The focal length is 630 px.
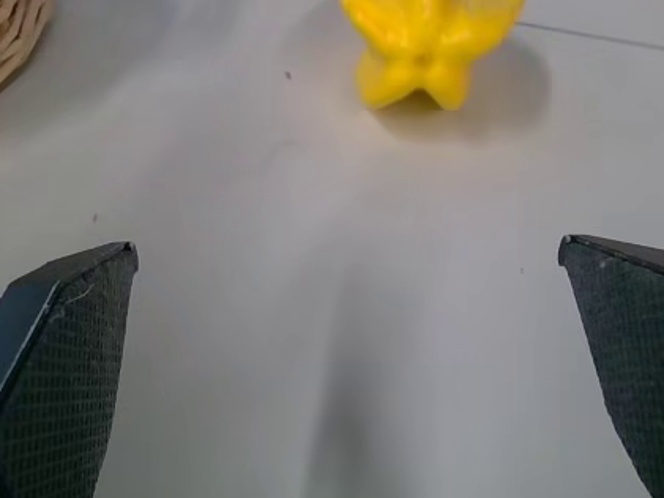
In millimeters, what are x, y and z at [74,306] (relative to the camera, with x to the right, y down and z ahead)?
(-31, 7, 74)

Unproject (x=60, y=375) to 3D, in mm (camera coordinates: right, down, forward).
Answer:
(-31, 14, 68)

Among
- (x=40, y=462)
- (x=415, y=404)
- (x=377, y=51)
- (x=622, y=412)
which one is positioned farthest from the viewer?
(x=377, y=51)

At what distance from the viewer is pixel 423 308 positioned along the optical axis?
0.183m

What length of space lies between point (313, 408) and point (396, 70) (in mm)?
119

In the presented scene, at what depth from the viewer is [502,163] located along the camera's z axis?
0.232 metres

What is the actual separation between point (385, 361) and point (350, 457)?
2.9cm

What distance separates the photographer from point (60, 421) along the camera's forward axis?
0.222 feet

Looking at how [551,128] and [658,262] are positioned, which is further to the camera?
[551,128]

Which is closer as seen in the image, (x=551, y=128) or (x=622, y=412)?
(x=622, y=412)

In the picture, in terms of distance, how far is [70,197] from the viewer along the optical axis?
21.3 centimetres

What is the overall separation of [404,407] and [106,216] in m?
0.117

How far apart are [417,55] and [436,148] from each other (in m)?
0.039

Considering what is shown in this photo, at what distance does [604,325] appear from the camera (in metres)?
0.091

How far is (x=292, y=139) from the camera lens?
0.237 metres

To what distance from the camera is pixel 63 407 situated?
68mm

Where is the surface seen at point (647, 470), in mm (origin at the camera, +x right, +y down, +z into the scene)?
(39, 28, 81)

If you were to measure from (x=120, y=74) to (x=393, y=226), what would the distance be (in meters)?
0.144

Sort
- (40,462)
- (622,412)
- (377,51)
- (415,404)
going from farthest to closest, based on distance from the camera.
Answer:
(377,51) → (415,404) → (622,412) → (40,462)

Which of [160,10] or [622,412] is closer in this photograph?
[622,412]

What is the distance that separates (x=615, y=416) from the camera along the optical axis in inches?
3.47

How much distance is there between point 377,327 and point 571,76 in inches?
6.39

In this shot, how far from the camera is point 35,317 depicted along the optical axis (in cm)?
6.7
